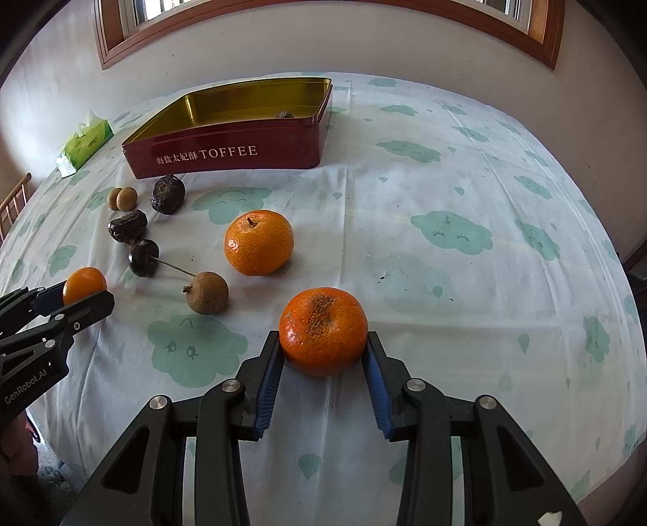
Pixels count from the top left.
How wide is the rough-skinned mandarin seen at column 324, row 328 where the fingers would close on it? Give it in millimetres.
roughly 39 millimetres

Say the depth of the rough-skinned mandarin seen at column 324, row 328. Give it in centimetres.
roughly 10.1 centimetres

